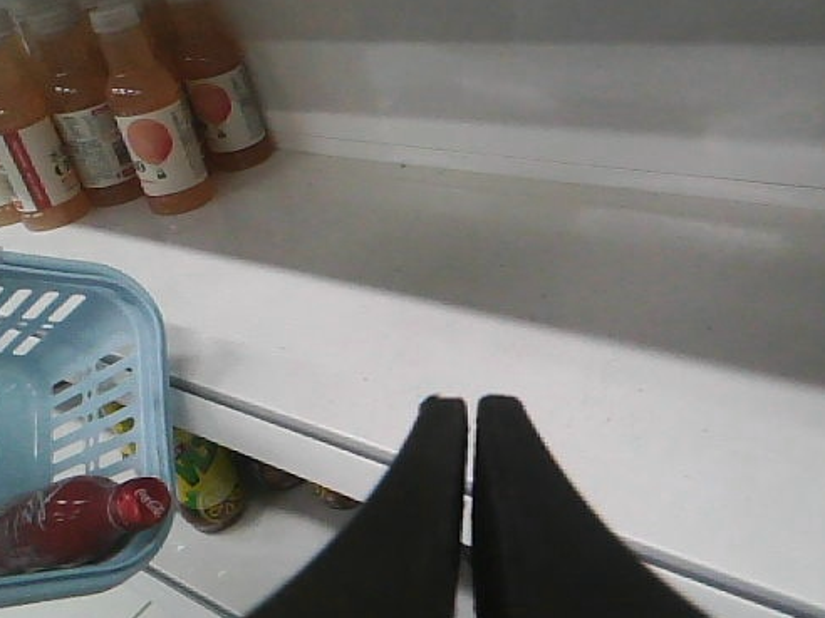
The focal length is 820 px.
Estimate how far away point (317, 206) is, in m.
0.774
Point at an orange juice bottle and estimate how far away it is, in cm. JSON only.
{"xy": [225, 104], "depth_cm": 83.5}
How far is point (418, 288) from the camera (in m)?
0.618
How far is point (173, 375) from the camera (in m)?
0.574
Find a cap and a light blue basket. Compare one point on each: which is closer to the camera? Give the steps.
Cap: pixel (143, 498), depth: about 41.3 cm
Light blue basket: pixel (49, 344), depth: about 57.0 cm
Compare the depths: 41.3 < 57.0
Closer to the camera: cap
